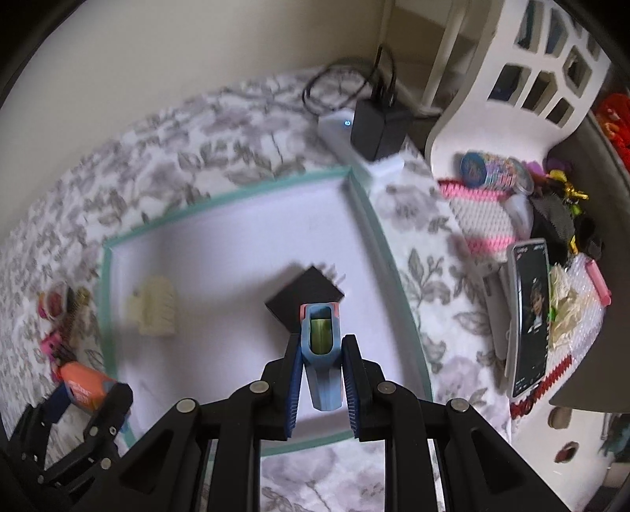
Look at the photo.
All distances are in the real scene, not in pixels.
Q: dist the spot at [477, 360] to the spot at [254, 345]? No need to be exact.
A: 219mm
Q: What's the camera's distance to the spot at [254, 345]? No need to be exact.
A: 199mm
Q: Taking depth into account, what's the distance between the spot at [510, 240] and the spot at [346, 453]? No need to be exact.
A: 333mm
